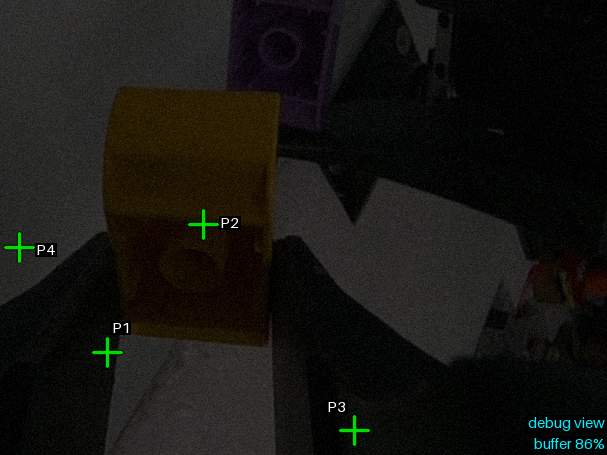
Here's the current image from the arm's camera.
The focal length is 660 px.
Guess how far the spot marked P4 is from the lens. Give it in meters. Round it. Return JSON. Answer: {"value_m": 0.37}
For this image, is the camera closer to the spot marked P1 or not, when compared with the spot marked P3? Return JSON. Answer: {"value": false}
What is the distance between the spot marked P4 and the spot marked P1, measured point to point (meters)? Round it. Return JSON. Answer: {"value_m": 0.28}
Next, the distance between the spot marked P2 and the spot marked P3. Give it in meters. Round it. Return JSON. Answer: {"value_m": 0.08}
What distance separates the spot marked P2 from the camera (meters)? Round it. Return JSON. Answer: {"value_m": 0.13}
